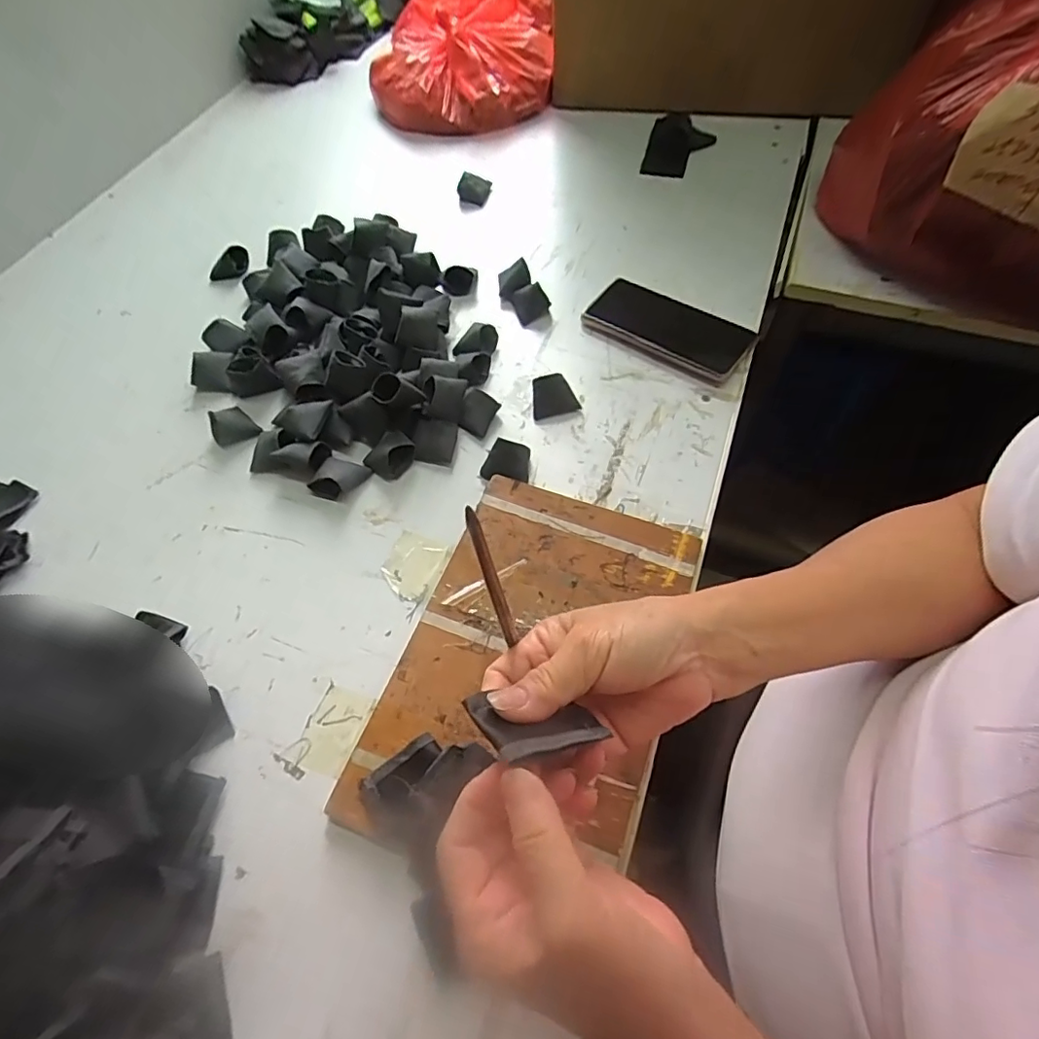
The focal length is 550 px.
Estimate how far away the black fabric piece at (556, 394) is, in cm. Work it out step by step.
Opposite edges: (532, 415), (580, 404)
Real size ≈ 4.5 cm
Apparent size = √((580 - 532)² + (415 - 404)²) = 49 px
Depth = focal length × real size / apparent size = 550 × 4.5 / 49 = 50.5 cm
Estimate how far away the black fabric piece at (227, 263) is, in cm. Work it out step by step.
Opposite edges: (241, 246), (212, 282)
Real size ≈ 5.4 cm
Apparent size = √((241 - 212)² + (282 - 246)²) = 46 px
Depth = focal length × real size / apparent size = 550 × 5.4 / 46 = 64.6 cm
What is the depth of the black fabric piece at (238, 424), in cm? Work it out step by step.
Opposite edges: (212, 438), (262, 427)
Real size ≈ 4.6 cm
Apparent size = √((262 - 212)² + (438 - 427)²) = 51 px
Depth = focal length × real size / apparent size = 550 × 4.6 / 51 = 49.6 cm
